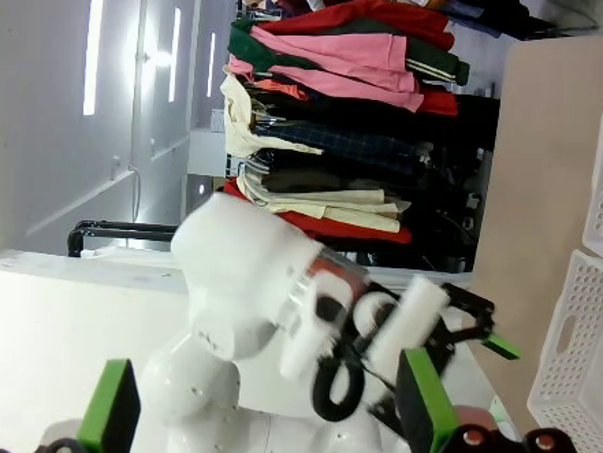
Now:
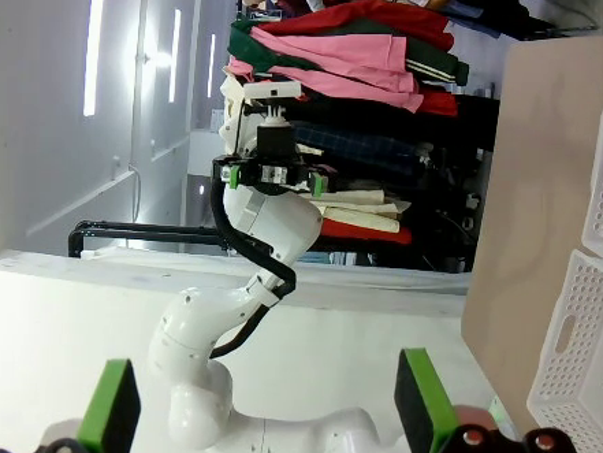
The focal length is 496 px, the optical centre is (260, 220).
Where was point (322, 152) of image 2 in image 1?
[322, 151]
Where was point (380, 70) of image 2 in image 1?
[381, 70]
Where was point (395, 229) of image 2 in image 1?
[395, 228]
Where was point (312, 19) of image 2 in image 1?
[312, 19]
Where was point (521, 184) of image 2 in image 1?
[522, 183]
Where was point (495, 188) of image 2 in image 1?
[495, 189]
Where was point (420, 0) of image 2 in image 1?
[420, 0]
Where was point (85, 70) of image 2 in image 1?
[85, 69]
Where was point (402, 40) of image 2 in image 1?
[402, 39]
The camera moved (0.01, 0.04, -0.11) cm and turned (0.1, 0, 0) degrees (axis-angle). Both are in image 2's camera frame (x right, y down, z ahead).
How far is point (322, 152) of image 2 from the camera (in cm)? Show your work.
Match in image 1: (322, 151)
Lens distortion: small
Corrected for the turn = (322, 151) rotated by (-0.1, 0, 0) degrees = (322, 152)
Shift in x = 322 - 322 = 0 px, too small to triangulate
Depth by eye: about 182.9 cm
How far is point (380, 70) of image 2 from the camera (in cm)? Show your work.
Match in image 1: (381, 70)
Lens distortion: too large to triangulate
Depth by eye: about 163.8 cm
